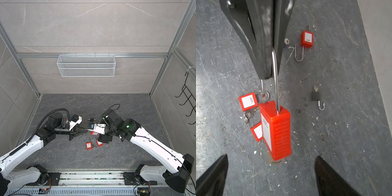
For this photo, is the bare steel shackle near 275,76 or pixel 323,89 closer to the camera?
The bare steel shackle near 275,76
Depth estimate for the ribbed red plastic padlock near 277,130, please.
99 mm
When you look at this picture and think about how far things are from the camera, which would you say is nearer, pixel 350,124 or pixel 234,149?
Pixel 234,149
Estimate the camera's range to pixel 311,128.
381 mm
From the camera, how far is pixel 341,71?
475 mm
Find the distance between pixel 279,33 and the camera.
86 mm
